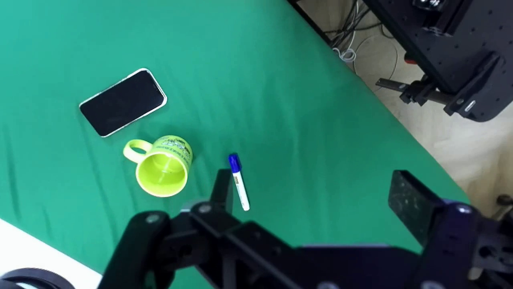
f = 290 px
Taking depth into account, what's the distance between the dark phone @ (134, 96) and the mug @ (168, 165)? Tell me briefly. Measured point to point, the dark phone @ (134, 96) and the mug @ (168, 165) are 149 mm apart.
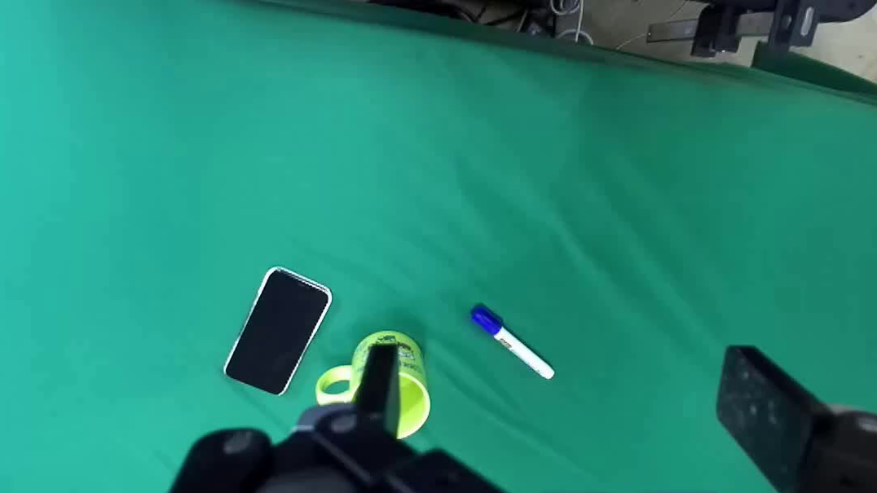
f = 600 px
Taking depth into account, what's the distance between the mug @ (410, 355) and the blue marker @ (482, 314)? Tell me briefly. Measured point to point, the mug @ (410, 355) and the blue marker @ (482, 314) are 97 mm apart.
